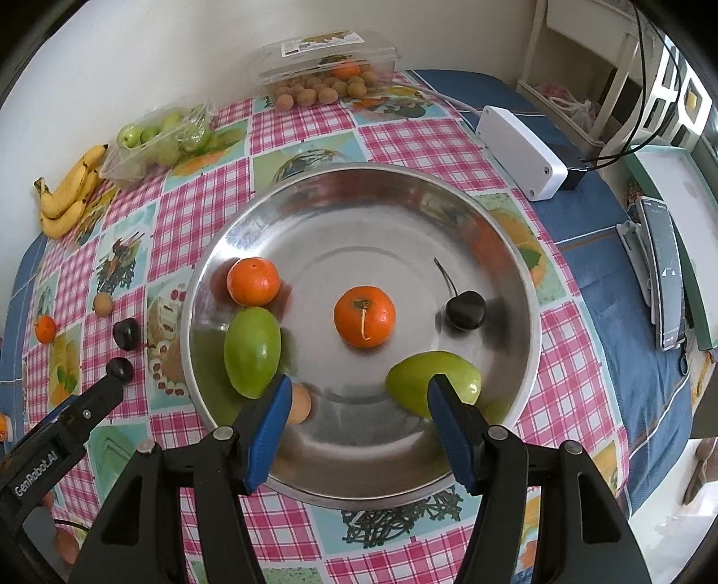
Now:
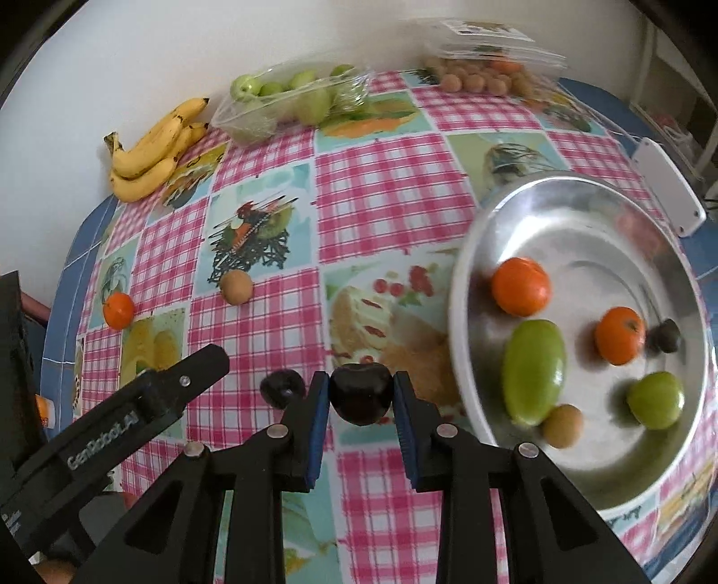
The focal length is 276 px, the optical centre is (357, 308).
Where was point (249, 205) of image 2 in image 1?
[119, 241]
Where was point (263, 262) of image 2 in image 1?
[120, 284]
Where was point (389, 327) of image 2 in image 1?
[175, 324]
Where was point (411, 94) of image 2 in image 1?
[250, 120]
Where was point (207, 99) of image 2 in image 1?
[106, 145]
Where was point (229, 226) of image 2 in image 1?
[107, 258]
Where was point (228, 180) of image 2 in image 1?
[111, 220]
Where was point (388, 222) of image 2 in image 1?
[189, 244]
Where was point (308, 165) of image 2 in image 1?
[156, 204]
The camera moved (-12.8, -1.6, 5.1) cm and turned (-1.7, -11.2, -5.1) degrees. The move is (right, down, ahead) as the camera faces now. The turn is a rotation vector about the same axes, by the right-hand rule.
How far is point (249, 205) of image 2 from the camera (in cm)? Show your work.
In image 1: (119, 241)
Lens distortion: too large to triangulate
Depth: about 22.8 cm
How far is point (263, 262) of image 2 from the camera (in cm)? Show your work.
In image 1: (120, 284)
Lens distortion: too large to triangulate
Depth: about 20.2 cm
